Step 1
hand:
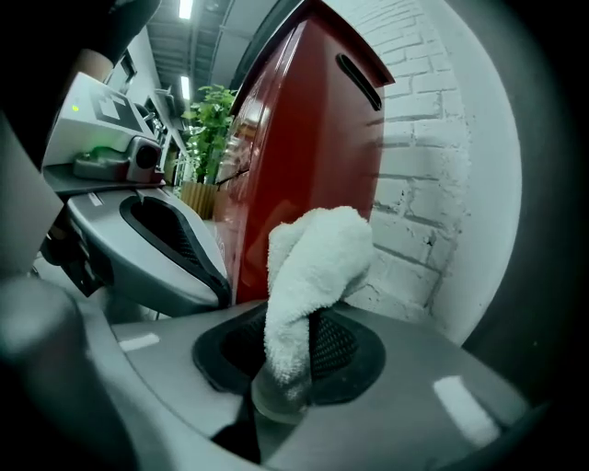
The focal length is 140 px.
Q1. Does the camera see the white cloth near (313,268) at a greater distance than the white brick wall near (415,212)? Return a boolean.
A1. False

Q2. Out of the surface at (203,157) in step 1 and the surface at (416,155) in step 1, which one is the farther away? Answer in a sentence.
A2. Given the surface at (203,157) in step 1 and the surface at (416,155) in step 1, the farther one from the lens is the surface at (203,157) in step 1.

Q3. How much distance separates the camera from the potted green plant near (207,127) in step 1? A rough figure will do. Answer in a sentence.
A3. The distance from the camera to the potted green plant near (207,127) in step 1 comes out to 1.06 m.

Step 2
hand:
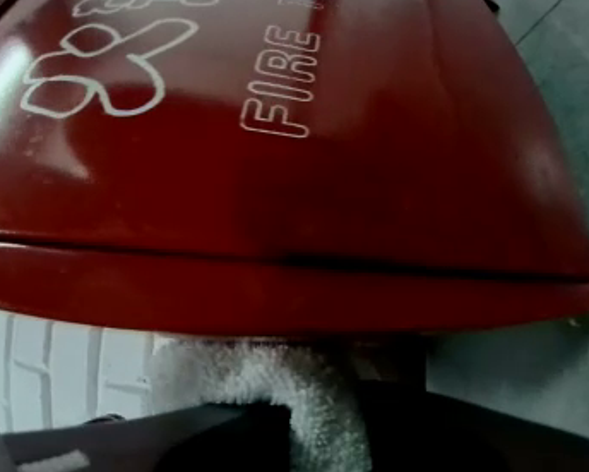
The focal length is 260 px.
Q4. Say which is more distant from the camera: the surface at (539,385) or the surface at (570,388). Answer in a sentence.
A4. Of the pair the surface at (539,385) and the surface at (570,388), the one farther out is the surface at (539,385).

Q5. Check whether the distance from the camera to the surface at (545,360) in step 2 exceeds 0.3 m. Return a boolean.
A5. False

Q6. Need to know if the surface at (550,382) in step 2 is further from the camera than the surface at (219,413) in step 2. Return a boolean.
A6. True

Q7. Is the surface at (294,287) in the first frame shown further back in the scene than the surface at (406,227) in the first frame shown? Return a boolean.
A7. False

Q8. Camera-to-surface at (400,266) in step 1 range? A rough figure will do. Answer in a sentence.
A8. The distance between the lens and the surface at (400,266) in step 1 is 0.19 m.

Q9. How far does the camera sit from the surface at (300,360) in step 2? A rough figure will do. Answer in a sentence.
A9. The camera sees the surface at (300,360) in step 2 at a depth of 0.09 m.

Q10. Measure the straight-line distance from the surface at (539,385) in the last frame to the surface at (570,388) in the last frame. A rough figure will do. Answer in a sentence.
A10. Taking depth into account, the surface at (539,385) in the last frame and the surface at (570,388) in the last frame are 0.03 m apart.

